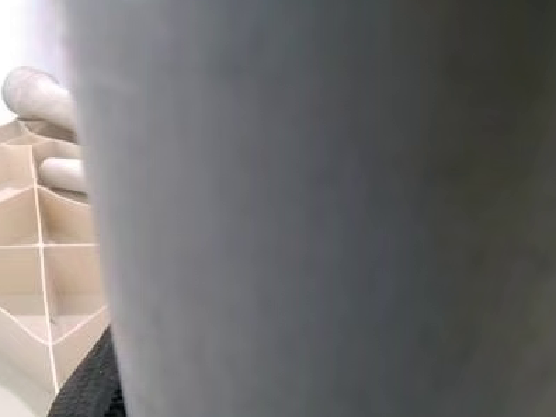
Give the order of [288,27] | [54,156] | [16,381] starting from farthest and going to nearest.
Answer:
1. [54,156]
2. [16,381]
3. [288,27]

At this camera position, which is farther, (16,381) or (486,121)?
(16,381)

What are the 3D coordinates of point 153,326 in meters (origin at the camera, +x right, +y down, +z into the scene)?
(-0.013, 0.013, 0.061)

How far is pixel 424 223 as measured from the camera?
0.049m

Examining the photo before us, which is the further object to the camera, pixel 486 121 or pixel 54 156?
pixel 54 156

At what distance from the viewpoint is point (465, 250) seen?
0.050m

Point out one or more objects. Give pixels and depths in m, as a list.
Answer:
- leg (369, 197): 0.048 m

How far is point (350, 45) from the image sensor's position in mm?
44

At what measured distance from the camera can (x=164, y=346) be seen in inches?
2.39

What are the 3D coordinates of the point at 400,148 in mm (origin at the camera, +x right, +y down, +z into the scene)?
(10, -5, 47)

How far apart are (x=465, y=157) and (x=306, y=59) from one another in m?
0.015

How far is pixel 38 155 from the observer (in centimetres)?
49.3

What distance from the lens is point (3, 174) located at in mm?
496

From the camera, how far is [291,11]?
0.146ft

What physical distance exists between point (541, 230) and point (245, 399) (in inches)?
1.30

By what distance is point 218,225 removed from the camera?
5.2 centimetres

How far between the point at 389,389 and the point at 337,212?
1.9 cm
